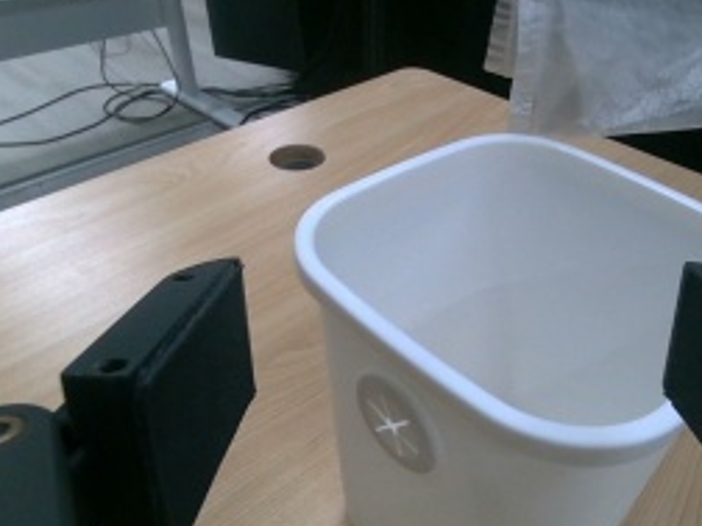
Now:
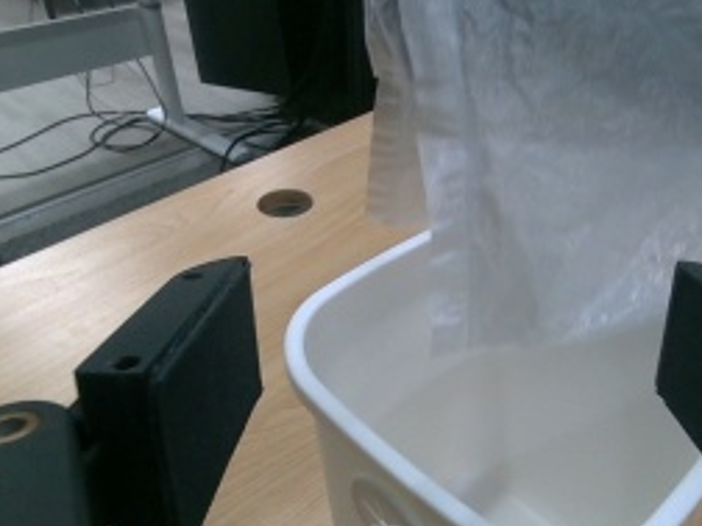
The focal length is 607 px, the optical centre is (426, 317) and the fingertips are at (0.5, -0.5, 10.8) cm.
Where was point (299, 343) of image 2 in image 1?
[310, 236]
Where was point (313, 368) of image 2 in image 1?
[325, 262]
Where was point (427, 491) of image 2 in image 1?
[436, 369]
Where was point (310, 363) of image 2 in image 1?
[322, 257]
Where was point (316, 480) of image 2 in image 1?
[321, 415]
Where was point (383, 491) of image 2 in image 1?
[390, 383]
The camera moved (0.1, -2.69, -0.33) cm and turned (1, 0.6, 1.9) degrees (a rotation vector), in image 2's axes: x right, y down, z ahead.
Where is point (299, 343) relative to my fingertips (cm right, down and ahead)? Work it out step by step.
Match in image 1: (310, 236)
Lens distortion: small
Corrected for the turn = (310, 236) rotated by (-1, -0.6, -1.9) degrees = (301, 251)
Disparity in y = 251 − 343 = -92 px
Pixels from centre = 251 − 317 = -66 px
Depth = (focal length × move down − pixels from centre × move ahead) / disparity = (607 × (-2.69) − (-66) × (-0.33)) / (-92) = (-1632.83 − 21.78) / (-92) = -1654.61 / (-92) = 18.0 cm
Right of the camera = (x − centre x) × depth / focal length = (299 − 426) × 18.0 / 607 = -3.8 cm
Down from the camera = (y − centre y) × depth / focal length = (343 − 317) × 18.0 / 607 = 0.8 cm
Offset = (right, down, depth) − fingertips = (-3.8, 0.8, 18.0) − (0.5, -0.5, 10.8) = (-4.3, 1.3, 7.2) cm
Between the fingers? no
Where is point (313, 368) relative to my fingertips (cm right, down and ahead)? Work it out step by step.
Match in image 1: (325, 262)
Lens distortion: small
Corrected for the turn = (325, 262) rotated by (-1, -0.6, -1.9) degrees = (317, 276)
Disparity in y = 276 − 368 = -92 px
Pixels from centre = 276 − 317 = -41 px
Depth = (focal length × move down − pixels from centre × move ahead) / disparity = (607 × (-2.69) − (-41) × (-0.33)) / (-92) = (-1632.83 − 13.53) / (-92) = -1646.36 / (-92) = 17.9 cm
Right of the camera = (x − centre x) × depth / focal length = (313 − 426) × 17.9 / 607 = -3.3 cm
Down from the camera = (y − centre y) × depth / focal length = (368 − 317) × 17.9 / 607 = 1.5 cm
Offset = (right, down, depth) − fingertips = (-3.3, 1.5, 17.9) − (0.5, -0.5, 10.8) = (-3.8, 2.0, 7.1) cm
Between the fingers? no
